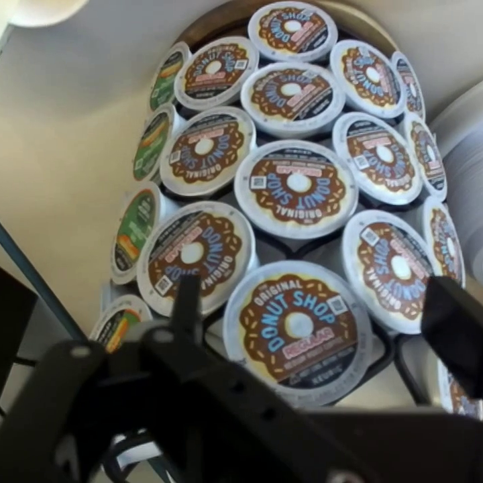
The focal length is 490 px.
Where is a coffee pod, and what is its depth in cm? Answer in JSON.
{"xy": [296, 319], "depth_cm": 16.8}
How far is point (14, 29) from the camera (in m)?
0.346
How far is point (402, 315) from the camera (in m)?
0.180
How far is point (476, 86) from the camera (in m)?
0.342
